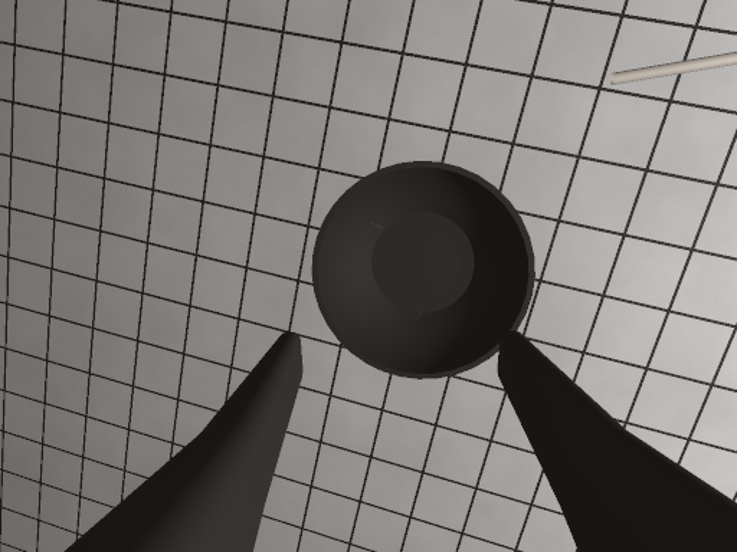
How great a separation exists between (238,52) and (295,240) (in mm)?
116

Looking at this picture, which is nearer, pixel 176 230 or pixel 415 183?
pixel 415 183

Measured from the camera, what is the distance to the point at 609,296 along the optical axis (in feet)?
0.80

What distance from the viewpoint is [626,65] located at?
22.2cm

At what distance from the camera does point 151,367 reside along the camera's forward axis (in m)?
0.30

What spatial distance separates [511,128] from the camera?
237 millimetres

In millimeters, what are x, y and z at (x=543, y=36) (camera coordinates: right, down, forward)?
(93, -127, 226)

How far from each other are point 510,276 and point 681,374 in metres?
0.12

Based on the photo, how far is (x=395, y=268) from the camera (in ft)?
0.84

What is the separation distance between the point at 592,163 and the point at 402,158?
0.10 m

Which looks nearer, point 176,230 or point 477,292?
point 477,292

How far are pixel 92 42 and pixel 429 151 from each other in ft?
0.73

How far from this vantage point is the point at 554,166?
0.776 feet

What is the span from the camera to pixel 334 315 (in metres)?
0.23

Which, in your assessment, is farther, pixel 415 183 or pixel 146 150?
pixel 146 150

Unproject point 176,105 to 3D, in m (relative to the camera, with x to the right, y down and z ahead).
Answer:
(-0.120, -0.106, 0.266)

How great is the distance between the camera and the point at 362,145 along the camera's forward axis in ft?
0.83
